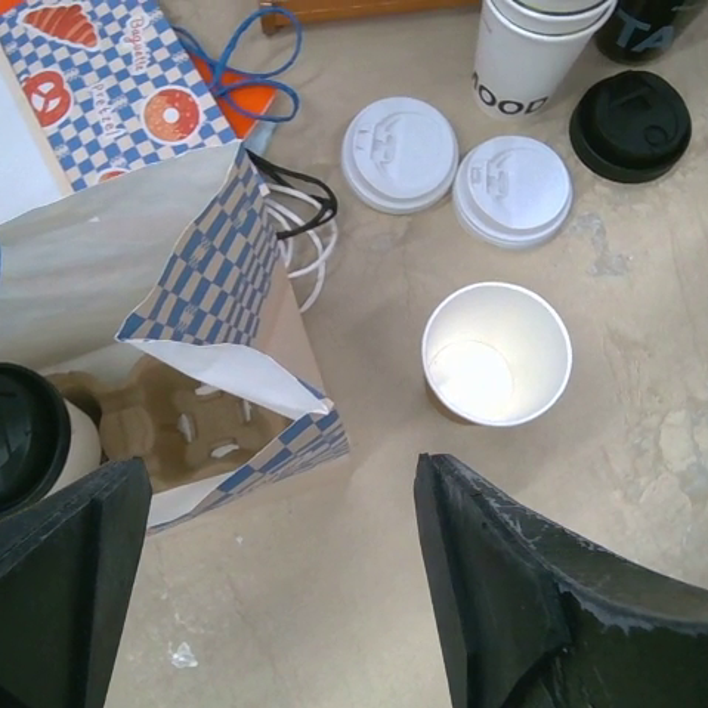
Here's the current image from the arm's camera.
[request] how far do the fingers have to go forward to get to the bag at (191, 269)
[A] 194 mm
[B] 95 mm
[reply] B
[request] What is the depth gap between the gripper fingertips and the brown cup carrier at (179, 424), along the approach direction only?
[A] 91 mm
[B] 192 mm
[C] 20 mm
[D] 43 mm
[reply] B
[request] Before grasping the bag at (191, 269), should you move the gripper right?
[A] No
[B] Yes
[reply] A
